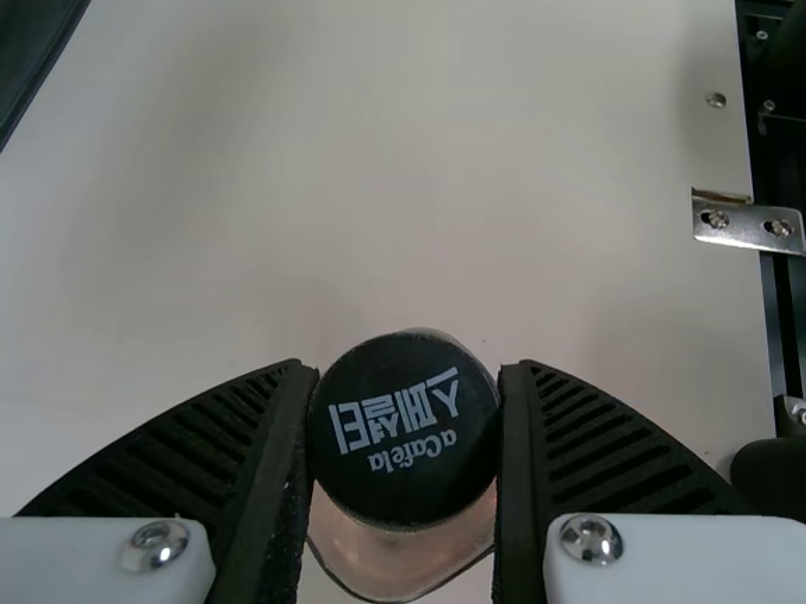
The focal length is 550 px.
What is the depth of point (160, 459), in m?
0.089
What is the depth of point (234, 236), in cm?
30.8
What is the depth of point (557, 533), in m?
0.069
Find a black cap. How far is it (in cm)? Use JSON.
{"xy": [406, 404], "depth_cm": 10.8}
